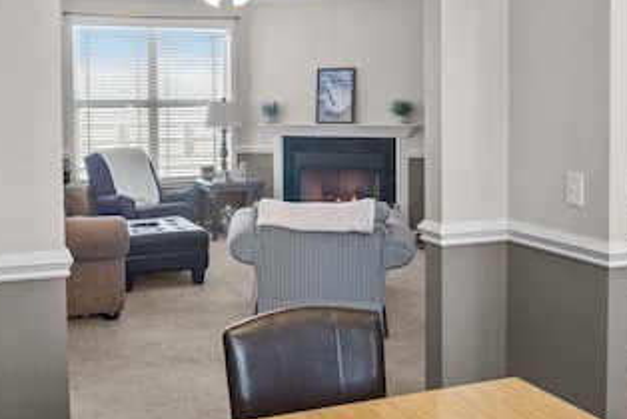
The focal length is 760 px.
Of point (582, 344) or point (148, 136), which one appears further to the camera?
point (148, 136)

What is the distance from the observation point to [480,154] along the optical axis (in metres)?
3.13

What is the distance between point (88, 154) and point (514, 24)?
211 inches

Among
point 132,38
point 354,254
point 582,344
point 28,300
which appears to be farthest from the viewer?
point 132,38

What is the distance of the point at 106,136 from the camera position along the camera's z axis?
8176 millimetres

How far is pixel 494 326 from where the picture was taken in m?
3.24

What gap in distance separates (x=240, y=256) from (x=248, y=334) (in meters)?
2.51

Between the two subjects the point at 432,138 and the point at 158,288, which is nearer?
the point at 432,138

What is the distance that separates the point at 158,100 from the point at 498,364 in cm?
603

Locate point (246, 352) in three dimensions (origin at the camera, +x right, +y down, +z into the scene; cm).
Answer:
(-17, 35, 188)

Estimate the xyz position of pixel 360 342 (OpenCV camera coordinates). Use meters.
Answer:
(0.12, 0.34, 2.00)

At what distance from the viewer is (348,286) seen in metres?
4.38

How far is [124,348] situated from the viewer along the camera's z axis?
448 centimetres

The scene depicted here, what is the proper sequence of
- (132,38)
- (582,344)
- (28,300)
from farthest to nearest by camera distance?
(132,38) → (582,344) → (28,300)

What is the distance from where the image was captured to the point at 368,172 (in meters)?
8.43

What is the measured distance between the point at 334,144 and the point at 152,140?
2053 millimetres

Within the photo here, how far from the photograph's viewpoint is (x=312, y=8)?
8475mm

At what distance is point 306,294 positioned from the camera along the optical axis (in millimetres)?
4398

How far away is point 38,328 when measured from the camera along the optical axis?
245 centimetres

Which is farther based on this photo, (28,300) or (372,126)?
(372,126)

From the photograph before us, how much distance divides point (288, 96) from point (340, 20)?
40.6 inches

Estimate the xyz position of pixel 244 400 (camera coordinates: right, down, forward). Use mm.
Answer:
(-172, 465, 1860)

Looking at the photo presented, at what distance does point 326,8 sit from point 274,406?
7069mm
